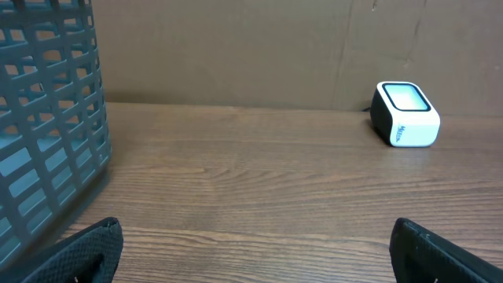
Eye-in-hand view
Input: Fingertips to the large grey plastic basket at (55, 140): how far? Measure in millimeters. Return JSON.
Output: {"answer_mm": 261}
